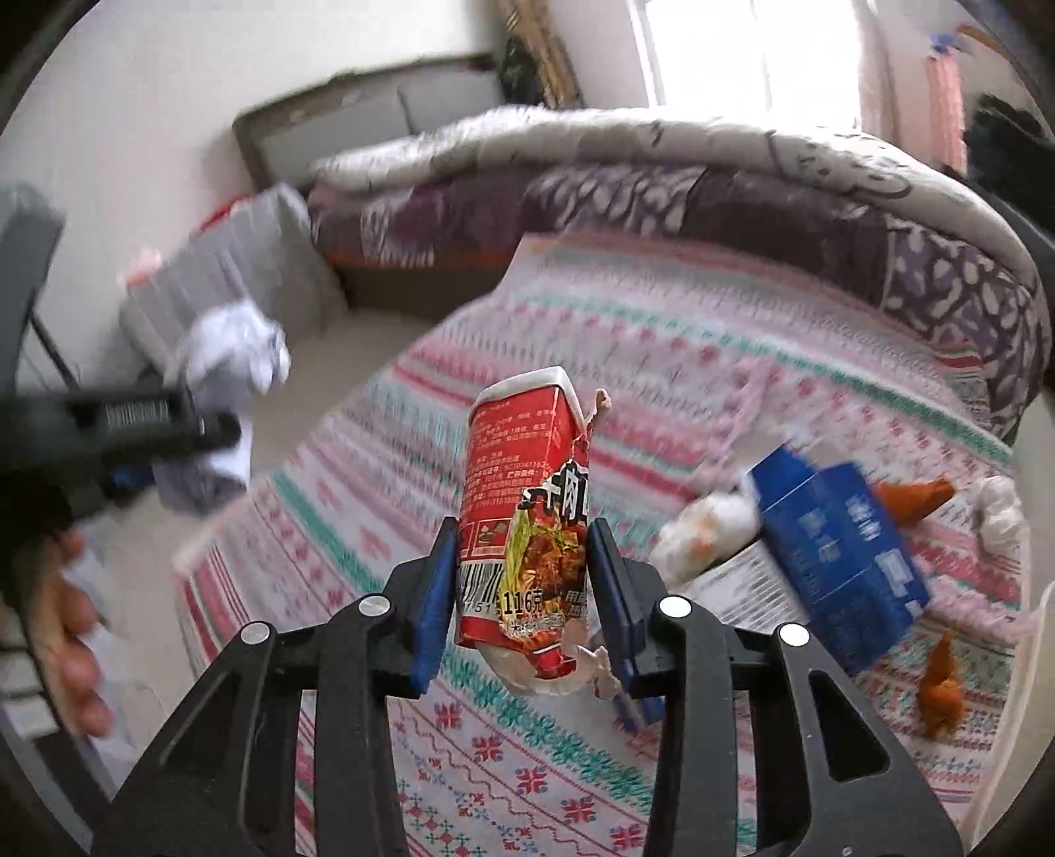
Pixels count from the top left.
- Exceeds 8 cm in width: the red snack wrapper at column 521, row 528?
[a] Yes
[b] No
- b
